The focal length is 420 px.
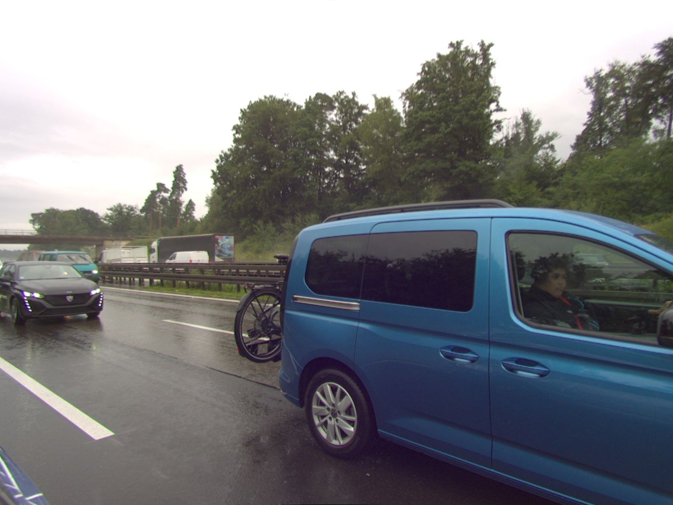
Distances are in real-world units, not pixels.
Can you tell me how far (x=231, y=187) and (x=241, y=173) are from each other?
8.52 m

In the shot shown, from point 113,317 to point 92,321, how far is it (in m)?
0.64

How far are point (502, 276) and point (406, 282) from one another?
0.67 meters

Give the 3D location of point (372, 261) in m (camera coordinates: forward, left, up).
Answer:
(4.79, -0.41, -0.10)

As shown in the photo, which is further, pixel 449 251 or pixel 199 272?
pixel 199 272

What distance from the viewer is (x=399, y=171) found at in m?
54.5

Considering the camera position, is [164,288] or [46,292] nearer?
[46,292]

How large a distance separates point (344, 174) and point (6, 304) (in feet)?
179

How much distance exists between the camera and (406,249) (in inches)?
108

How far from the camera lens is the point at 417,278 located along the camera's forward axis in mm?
2774

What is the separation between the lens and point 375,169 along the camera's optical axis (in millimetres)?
51807

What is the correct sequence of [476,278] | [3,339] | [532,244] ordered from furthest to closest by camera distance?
[3,339]
[476,278]
[532,244]

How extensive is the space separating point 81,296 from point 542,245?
1091cm

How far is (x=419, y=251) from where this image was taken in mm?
2777

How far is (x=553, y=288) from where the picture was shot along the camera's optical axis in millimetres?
2157

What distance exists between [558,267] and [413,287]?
81 centimetres

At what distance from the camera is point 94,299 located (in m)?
10.6

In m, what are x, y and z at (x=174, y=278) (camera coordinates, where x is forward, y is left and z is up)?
(19.55, 7.55, -1.19)

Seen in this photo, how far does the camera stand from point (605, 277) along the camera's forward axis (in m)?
2.33

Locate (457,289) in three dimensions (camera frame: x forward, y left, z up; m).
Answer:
(2.50, -0.72, -0.21)

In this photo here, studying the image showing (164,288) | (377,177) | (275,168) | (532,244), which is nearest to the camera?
(532,244)

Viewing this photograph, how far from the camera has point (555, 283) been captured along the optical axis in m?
2.17

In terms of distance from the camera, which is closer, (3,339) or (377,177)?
(3,339)
